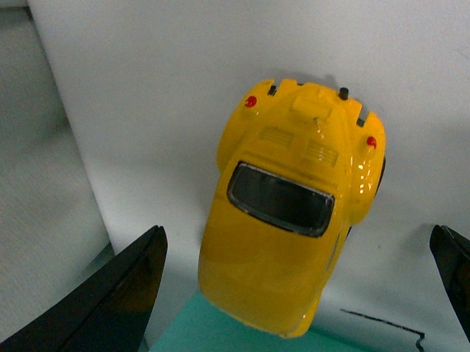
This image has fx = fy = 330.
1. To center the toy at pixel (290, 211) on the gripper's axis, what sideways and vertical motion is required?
It needs 0.003 meters to the left and 0.020 meters up.
